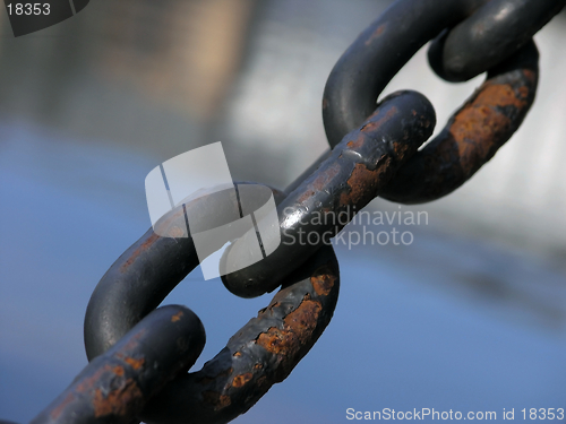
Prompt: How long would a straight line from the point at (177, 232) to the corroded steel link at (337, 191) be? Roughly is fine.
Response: Roughly 4 centimeters in a straight line.

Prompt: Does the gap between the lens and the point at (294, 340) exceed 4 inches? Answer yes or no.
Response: yes

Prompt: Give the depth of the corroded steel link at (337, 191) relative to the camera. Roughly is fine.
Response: Close to 23 centimeters.

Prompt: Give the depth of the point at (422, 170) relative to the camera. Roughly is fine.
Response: The point at (422, 170) sits about 26 centimeters away.

